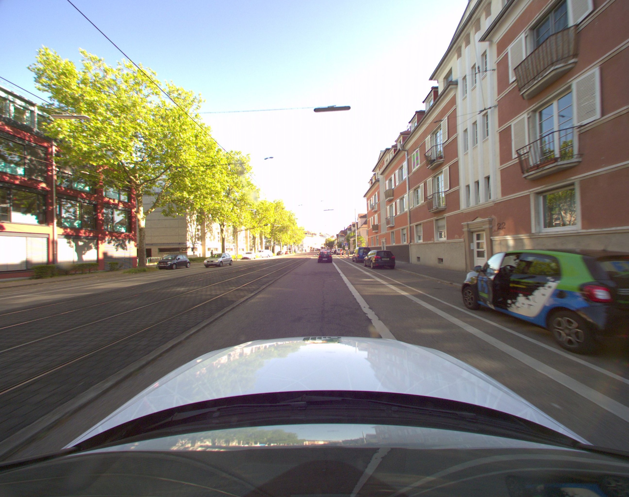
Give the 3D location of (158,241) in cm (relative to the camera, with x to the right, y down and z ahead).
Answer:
(-2400, -81, 3531)

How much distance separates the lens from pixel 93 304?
6.62 meters

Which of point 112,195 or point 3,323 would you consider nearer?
point 3,323

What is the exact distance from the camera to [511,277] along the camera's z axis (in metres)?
4.65

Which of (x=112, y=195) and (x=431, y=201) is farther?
(x=112, y=195)

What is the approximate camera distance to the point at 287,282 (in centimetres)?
1124

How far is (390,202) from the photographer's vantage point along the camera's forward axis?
27874mm

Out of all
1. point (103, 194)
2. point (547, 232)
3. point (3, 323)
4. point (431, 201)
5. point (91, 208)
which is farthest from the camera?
point (103, 194)

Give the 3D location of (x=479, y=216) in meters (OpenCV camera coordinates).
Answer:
(8.34, -1.59, 12.26)

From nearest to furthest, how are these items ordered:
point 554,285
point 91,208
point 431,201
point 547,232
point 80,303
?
point 554,285, point 80,303, point 547,232, point 431,201, point 91,208

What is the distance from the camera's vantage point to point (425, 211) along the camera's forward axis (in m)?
18.6

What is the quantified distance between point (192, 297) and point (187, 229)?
3261cm

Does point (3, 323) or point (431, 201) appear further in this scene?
point (431, 201)

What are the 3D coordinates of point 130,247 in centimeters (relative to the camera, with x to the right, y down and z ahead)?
(-2004, 2, 2499)

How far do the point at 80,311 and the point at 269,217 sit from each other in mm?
44368

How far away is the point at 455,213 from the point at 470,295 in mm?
10033

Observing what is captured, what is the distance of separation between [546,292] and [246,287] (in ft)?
27.6

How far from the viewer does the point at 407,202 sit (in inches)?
875

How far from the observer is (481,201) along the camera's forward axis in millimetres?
11899

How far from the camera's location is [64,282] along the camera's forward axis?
14319 millimetres

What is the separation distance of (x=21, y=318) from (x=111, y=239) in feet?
72.8

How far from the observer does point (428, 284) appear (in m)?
10.2

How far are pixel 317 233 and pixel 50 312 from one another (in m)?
54.6
